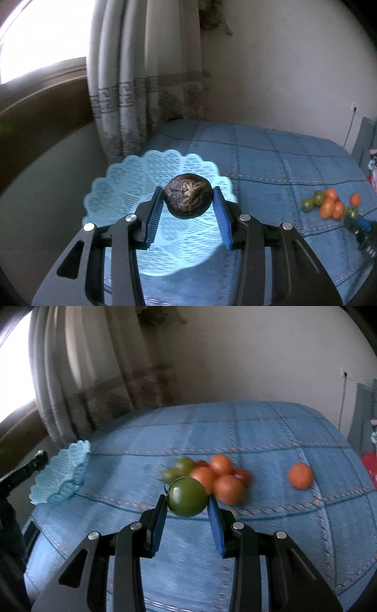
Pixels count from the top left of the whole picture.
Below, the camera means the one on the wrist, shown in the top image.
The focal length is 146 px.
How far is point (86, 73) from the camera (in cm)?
30.0
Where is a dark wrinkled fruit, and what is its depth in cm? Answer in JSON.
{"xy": [187, 199], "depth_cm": 10.0}
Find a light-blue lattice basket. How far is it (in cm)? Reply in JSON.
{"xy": [132, 188], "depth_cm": 25.0}
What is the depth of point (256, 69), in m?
0.875
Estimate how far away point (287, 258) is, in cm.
4.1
